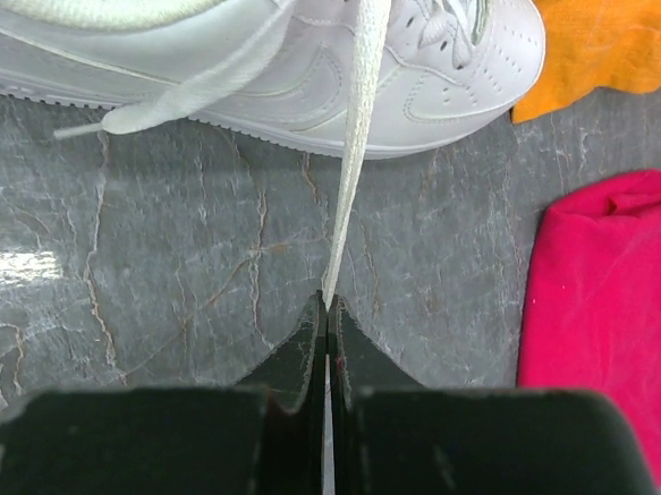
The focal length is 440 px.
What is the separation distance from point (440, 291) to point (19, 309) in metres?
0.221

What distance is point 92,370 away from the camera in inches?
7.46

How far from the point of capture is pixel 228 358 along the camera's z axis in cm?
21.9

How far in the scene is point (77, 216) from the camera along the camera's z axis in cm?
18.0

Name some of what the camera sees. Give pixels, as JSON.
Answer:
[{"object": "lace", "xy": [347, 165]}]

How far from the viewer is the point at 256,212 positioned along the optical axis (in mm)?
216

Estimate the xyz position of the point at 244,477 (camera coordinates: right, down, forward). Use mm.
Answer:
(-6, 16, 31)

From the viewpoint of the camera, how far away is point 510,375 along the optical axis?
32.8cm

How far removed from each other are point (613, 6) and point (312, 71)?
0.225 metres

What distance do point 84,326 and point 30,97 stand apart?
0.301 feet

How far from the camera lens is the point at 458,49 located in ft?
0.562

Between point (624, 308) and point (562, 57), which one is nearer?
point (562, 57)

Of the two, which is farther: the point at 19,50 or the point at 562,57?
the point at 562,57

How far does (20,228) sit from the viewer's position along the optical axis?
0.171 meters

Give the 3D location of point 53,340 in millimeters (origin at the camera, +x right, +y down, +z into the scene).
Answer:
(-113, 38, 181)

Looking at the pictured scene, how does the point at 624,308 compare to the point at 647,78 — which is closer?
the point at 647,78

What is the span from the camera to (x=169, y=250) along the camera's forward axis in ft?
0.652

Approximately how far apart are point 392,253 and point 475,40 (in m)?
0.121
